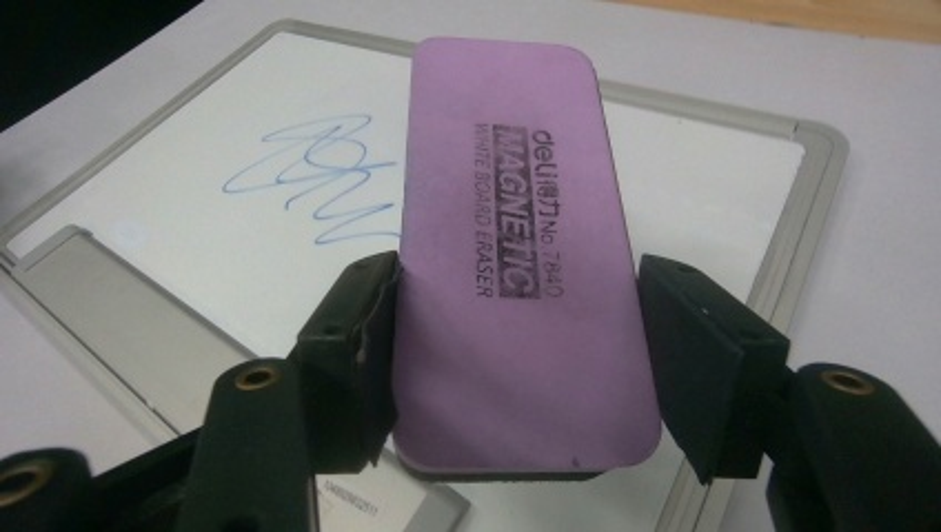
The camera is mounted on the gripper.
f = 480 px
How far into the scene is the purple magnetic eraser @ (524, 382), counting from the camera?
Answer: 9cm
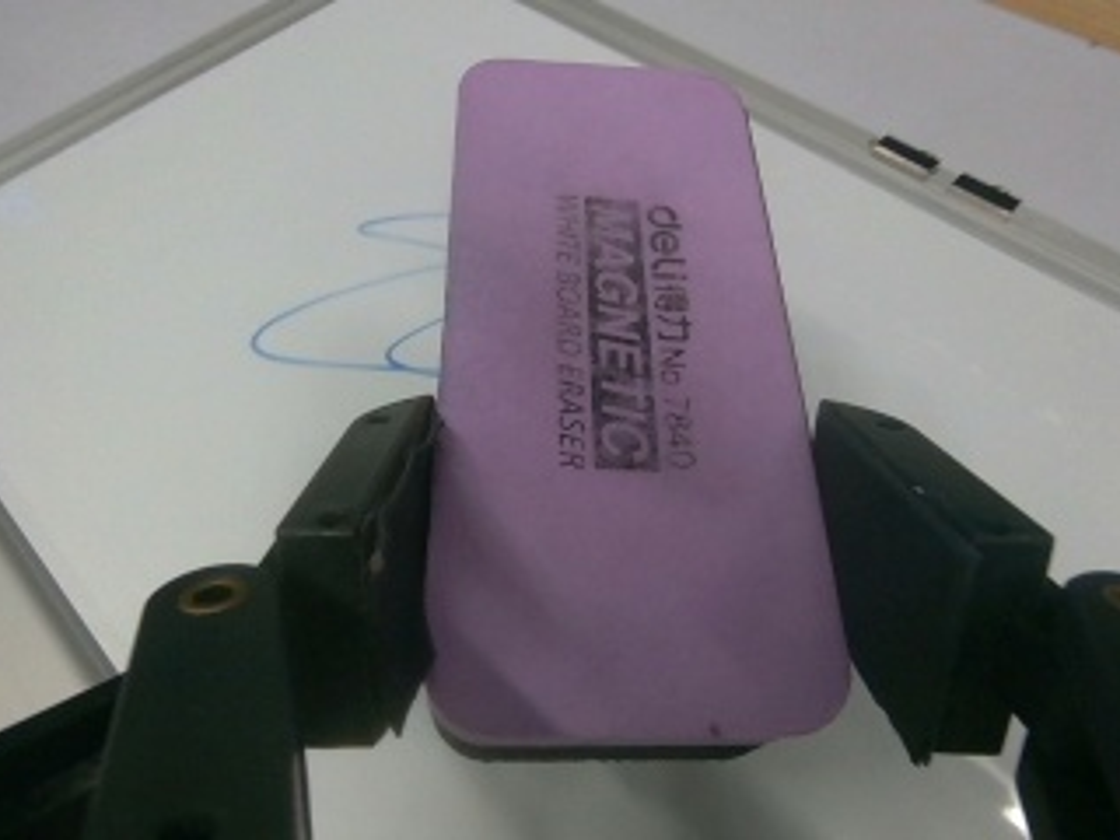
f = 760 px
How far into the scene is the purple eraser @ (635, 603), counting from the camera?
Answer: 8cm
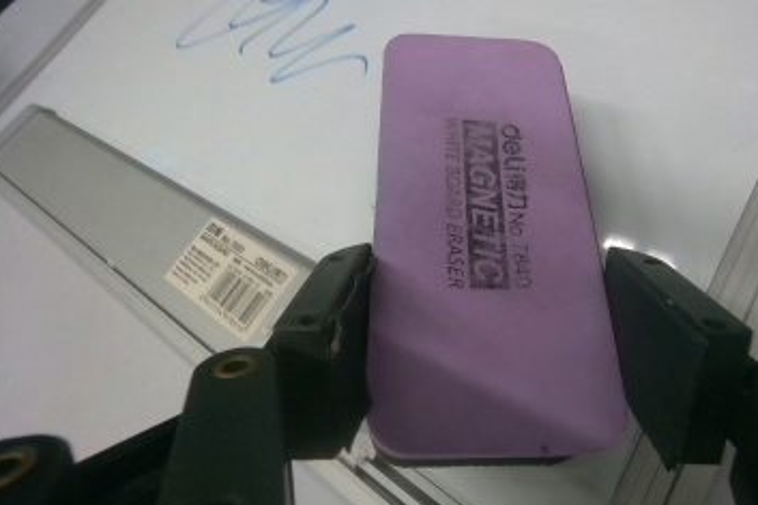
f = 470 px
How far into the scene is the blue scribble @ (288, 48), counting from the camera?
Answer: 24cm
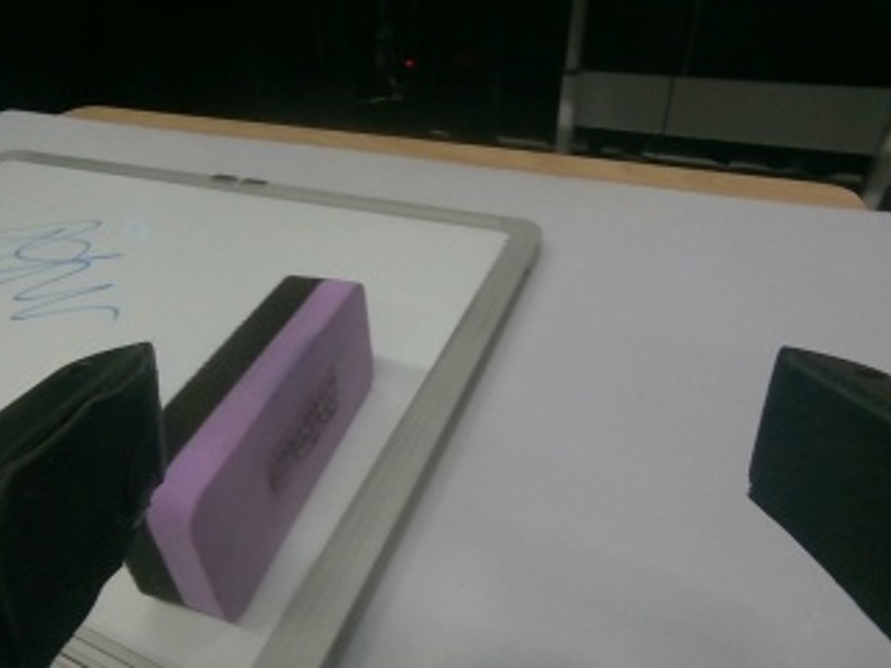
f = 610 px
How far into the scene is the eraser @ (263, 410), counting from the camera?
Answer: 17cm
